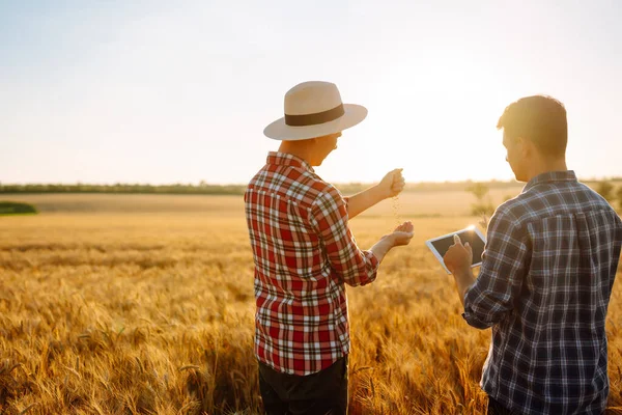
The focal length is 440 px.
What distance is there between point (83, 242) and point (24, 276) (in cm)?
682

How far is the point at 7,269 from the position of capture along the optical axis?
7930 millimetres

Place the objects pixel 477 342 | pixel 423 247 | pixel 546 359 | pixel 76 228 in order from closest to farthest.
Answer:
pixel 546 359 → pixel 477 342 → pixel 423 247 → pixel 76 228

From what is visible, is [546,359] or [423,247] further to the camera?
[423,247]

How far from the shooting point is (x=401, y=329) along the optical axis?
11.8ft

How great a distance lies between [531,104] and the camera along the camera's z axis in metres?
1.61

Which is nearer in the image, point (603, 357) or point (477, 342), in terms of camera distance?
point (603, 357)

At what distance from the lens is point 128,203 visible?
46750mm

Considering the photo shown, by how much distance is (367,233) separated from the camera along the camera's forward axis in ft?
55.5

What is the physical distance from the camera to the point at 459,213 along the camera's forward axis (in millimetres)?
40875

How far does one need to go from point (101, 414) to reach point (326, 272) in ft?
4.44

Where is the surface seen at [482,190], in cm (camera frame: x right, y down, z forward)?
(687, -69, 1772)

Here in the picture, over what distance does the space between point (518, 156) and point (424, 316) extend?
2.48 meters

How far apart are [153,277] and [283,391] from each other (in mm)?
5689

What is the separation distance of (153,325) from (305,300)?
2.27 m

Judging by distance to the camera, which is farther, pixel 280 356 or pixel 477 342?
pixel 477 342

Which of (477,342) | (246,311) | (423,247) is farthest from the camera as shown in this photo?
(423,247)

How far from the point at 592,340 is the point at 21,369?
3.15m

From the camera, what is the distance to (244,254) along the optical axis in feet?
33.0

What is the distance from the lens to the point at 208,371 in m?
2.75

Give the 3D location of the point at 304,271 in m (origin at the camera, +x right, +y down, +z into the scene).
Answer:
(-0.03, 0.26, 1.77)

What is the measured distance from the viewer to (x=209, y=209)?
4631cm

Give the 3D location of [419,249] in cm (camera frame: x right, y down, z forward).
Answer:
(282, 109, 1150)
